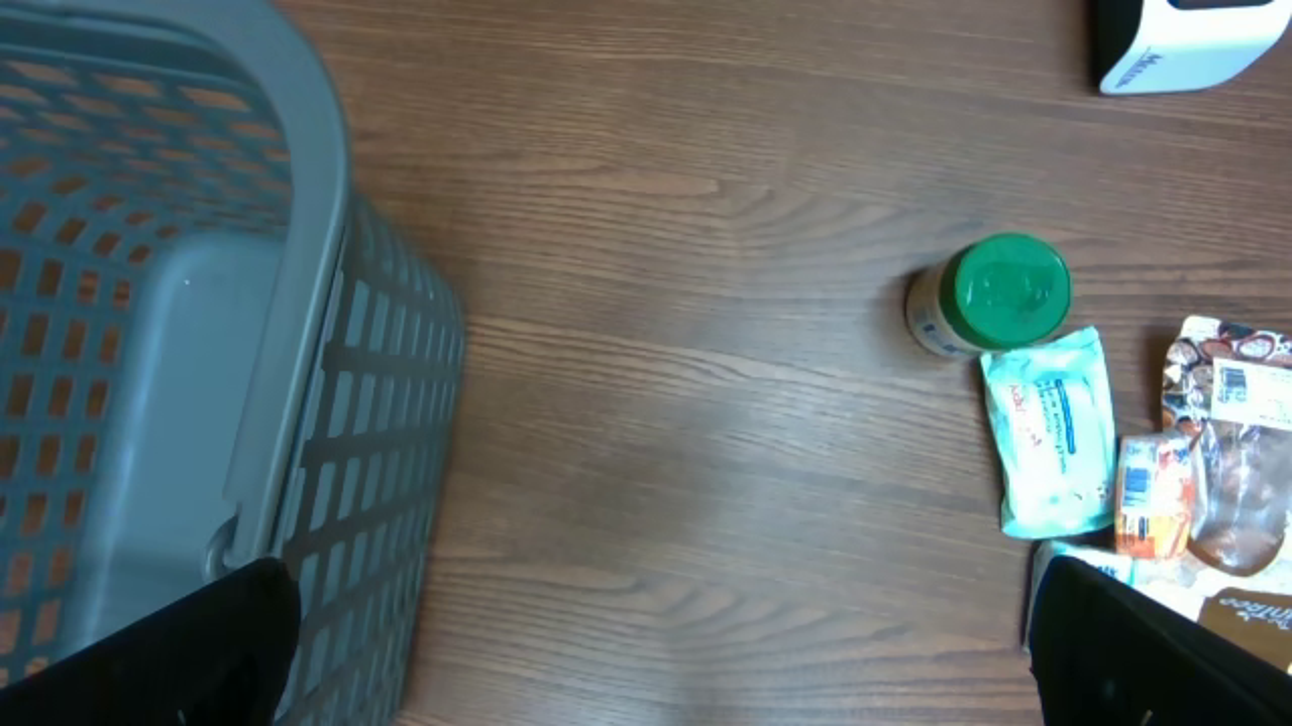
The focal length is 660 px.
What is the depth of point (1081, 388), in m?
0.418
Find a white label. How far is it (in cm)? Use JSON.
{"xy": [1254, 386], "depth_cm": 40.6}
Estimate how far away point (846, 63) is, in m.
0.471
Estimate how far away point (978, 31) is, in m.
0.468
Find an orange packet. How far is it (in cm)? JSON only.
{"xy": [1155, 462], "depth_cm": 40.3}
